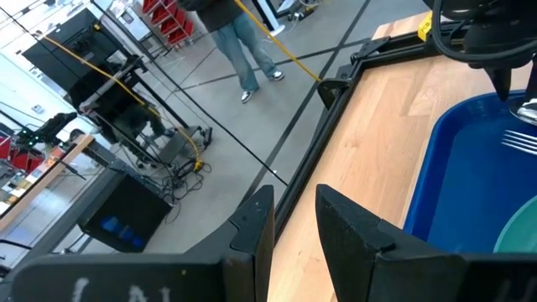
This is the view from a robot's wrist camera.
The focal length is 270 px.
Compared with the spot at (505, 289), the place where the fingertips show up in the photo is higher.
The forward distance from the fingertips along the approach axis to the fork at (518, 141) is 20 cm.
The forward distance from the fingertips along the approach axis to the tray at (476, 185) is 18 cm.
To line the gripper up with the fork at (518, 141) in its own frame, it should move 27 cm to the right and 4 cm down.
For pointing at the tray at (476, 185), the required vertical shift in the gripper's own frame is down.
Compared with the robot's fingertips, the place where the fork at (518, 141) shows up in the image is higher.
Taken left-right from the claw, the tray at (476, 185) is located 22 cm to the right.
